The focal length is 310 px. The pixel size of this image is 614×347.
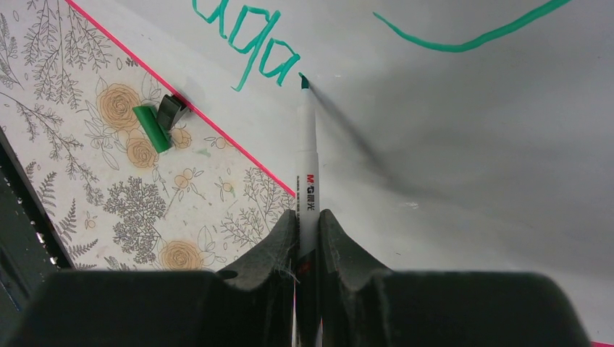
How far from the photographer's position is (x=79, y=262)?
1.004 ft

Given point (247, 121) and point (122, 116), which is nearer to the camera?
point (247, 121)

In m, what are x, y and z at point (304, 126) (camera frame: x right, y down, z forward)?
(-0.002, -0.022, 0.139)

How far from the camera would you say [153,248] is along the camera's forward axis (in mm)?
297

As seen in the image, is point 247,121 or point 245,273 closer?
point 245,273

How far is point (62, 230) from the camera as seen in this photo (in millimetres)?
298

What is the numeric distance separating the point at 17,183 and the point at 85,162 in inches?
2.91

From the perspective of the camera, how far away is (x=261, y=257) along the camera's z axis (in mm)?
87

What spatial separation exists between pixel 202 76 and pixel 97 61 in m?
0.107

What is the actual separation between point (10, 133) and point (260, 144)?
0.772ft

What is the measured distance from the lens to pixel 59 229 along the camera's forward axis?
298 mm

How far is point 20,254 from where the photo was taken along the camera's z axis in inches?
12.05

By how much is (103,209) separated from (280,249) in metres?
0.270

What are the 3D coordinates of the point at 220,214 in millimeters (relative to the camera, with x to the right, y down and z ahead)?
(-81, 34, 284)

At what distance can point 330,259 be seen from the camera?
0.282 feet

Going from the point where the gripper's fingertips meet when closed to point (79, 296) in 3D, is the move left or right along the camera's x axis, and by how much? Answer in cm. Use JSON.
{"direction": "left", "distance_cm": 2.3}

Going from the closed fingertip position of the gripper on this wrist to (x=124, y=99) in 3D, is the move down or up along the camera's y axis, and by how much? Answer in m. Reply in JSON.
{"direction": "up", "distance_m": 0.085}

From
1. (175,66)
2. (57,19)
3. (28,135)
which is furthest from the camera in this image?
(28,135)

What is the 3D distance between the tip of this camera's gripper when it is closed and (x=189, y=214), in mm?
176

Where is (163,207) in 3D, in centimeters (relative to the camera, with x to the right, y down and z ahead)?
(-13.4, 2.8, 28.6)

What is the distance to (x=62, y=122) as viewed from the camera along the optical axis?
0.895 feet

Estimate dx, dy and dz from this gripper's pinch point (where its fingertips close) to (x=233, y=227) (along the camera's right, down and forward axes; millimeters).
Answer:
(-69, 28, 137)

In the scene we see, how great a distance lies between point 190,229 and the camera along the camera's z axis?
0.290 metres

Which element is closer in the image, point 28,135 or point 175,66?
point 175,66

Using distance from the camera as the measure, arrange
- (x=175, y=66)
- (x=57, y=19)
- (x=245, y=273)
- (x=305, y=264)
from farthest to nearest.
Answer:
(x=57, y=19) → (x=175, y=66) → (x=305, y=264) → (x=245, y=273)

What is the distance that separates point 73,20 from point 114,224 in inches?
6.99

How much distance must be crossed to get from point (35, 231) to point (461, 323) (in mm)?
391
